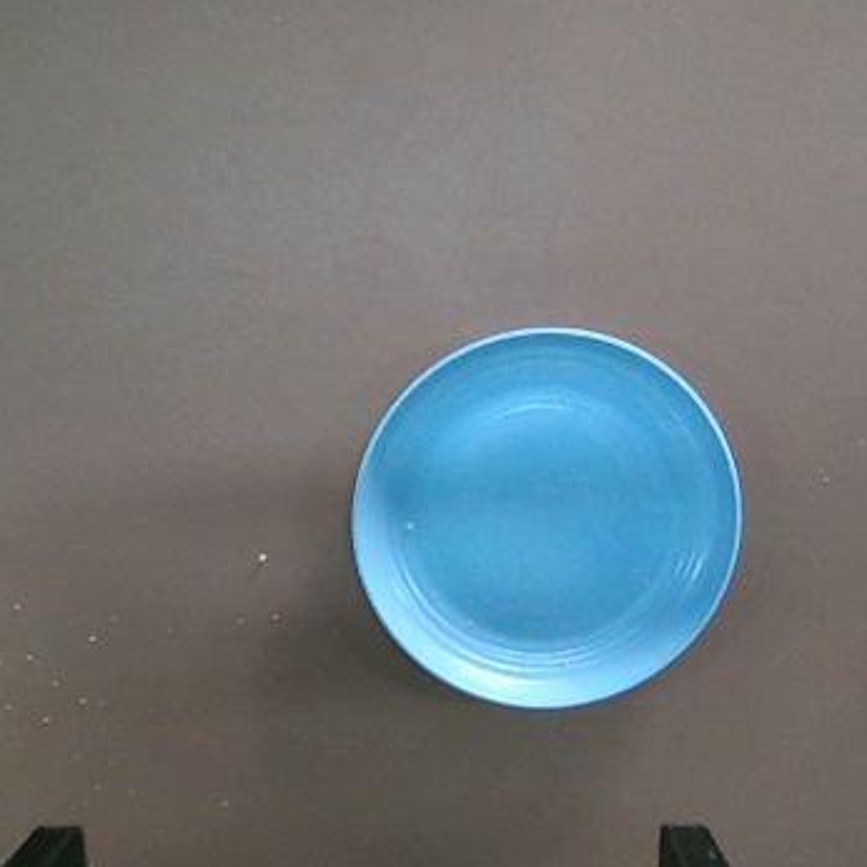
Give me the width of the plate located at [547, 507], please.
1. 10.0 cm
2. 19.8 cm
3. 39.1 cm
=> 2
